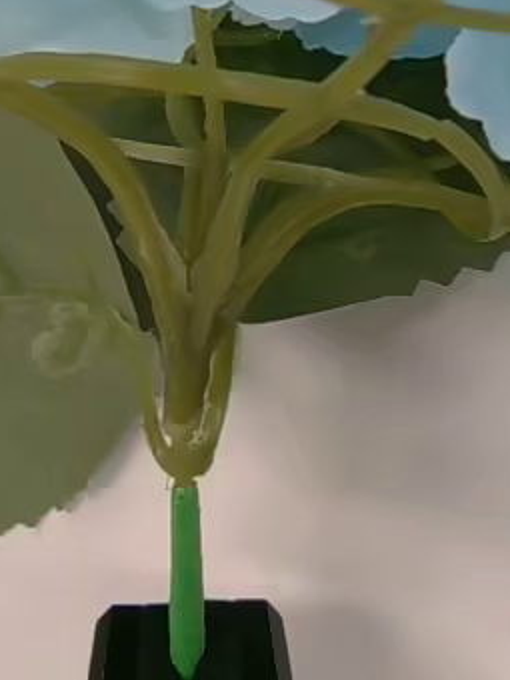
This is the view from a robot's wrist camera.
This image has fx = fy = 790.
> Is the spot at <457, 443> less than 7.1 cm away from where the picture was taken?
No
> Estimate how far from the lens the spot at <47, 527> is.
Approximately 13.5 cm
> Checking: how far is the spot at <127, 413> from my camera right now?
Approximately 12.4 cm
